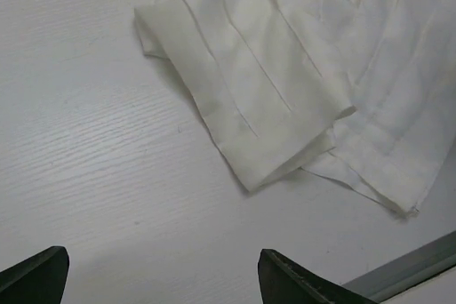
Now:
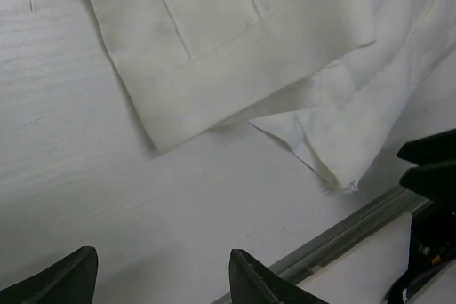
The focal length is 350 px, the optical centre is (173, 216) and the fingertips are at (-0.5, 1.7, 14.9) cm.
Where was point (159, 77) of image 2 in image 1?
[243, 151]
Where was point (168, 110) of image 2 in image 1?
[250, 167]
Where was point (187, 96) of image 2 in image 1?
[258, 157]
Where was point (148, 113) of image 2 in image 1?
[239, 170]
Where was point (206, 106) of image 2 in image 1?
[270, 160]
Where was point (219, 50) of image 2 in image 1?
[272, 131]
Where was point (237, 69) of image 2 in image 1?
[283, 138]
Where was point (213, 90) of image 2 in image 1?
[272, 151]
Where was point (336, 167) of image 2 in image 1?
[395, 196]
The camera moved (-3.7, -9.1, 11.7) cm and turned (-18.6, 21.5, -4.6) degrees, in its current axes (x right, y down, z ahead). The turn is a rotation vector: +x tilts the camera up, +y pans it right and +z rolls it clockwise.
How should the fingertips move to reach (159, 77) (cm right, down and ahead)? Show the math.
In image 1: (243, 151)
Lens distortion: small
Corrected for the turn = (243, 151) rotated by (18.6, -21.5, 4.6) degrees = (120, 22)
Parallax in y = 22 - 77 = -55 px
Pixels from centre = 22 - 216 = -194 px
Depth = (focal length * move down - pixels from centre * move ahead) / parallax = (350 * (-9.1) - (-194) * 11.7) / (-55) = (-3185 - (-2269.8)) / (-55) = -915.2 / (-55) = 16.6 cm
Right of the camera = (x - centre x) * depth / focal length = (159 - 173) * 16.6 / 350 = -0.7 cm
Down from the camera = (y - centre y) * depth / focal length = (77 - 216) * 16.6 / 350 = -6.6 cm
Offset = (right, down, depth) - fingertips = (-0.7, -6.6, 16.6) - (-0.5, 1.7, 14.9) = (-0.2, -8.3, 1.7) cm
Between the fingers? no
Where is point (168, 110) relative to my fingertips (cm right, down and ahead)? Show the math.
In image 1: (250, 167)
Lens distortion: small
Corrected for the turn = (250, 167) rotated by (18.6, -21.5, 4.6) degrees = (126, 43)
Parallax in y = 43 - 110 = -67 px
Pixels from centre = 43 - 216 = -173 px
Depth = (focal length * move down - pixels from centre * move ahead) / parallax = (350 * (-9.1) - (-173) * 11.7) / (-67) = (-3185 - (-2024.1)) / (-67) = -1160.9 / (-67) = 17.3 cm
Right of the camera = (x - centre x) * depth / focal length = (168 - 173) * 17.3 / 350 = -0.2 cm
Down from the camera = (y - centre y) * depth / focal length = (110 - 216) * 17.3 / 350 = -5.2 cm
Offset = (right, down, depth) - fingertips = (-0.2, -5.2, 17.3) - (-0.5, 1.7, 14.9) = (0.3, -6.9, 2.4) cm
Between the fingers? no
